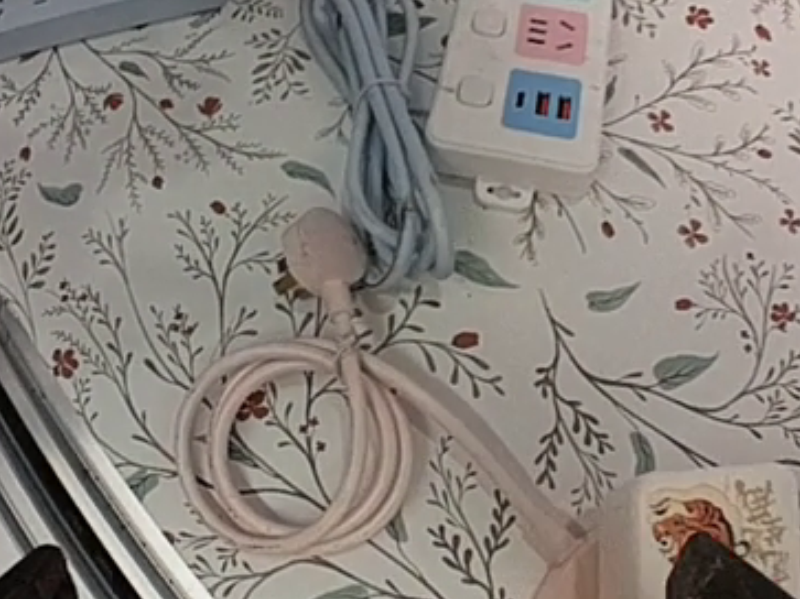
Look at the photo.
Would it be wrong to say the white cube socket is in the right half of the picture?
No.
If you counted objects on each side of the photo's vertical midline, which side's count, left or right, would include the white cube socket?
Right.
Would the camera flash's light be stronger by the time it reached the white cube socket than at the pale pink plug?
Yes.
Would the pale pink plug need a longer hook than the white cube socket to pull it in to the camera?
Yes.
